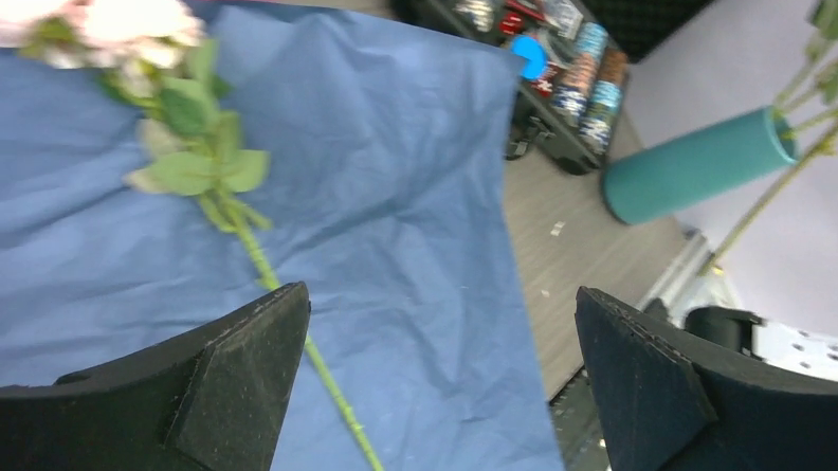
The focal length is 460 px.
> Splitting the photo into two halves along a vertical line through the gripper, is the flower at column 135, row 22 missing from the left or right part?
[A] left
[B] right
B
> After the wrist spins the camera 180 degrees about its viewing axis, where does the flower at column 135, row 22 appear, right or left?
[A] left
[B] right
B
